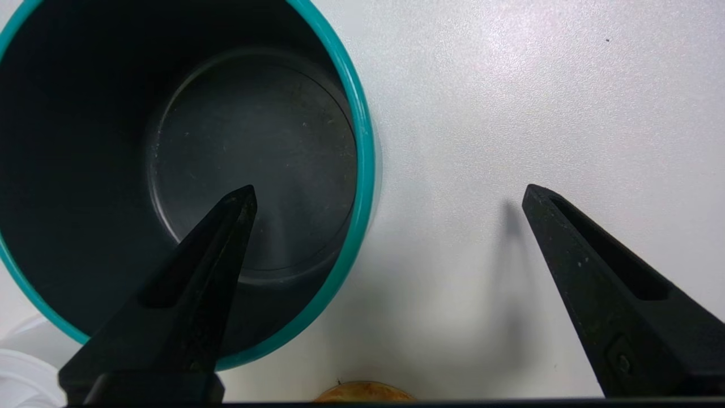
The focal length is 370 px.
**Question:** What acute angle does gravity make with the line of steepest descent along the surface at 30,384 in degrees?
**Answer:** 69 degrees

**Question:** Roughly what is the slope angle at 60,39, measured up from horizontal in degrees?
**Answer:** 88 degrees

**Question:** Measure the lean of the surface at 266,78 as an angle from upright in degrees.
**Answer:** 83 degrees

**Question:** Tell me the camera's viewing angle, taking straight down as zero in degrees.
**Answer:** 11 degrees

